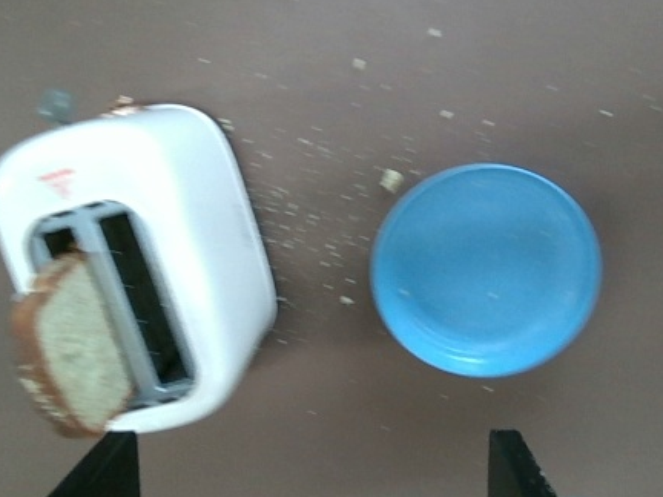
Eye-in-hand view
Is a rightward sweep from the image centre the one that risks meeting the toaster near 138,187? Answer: No
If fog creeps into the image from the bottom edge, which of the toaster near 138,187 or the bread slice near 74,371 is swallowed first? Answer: The bread slice
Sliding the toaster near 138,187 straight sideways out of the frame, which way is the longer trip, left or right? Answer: Right
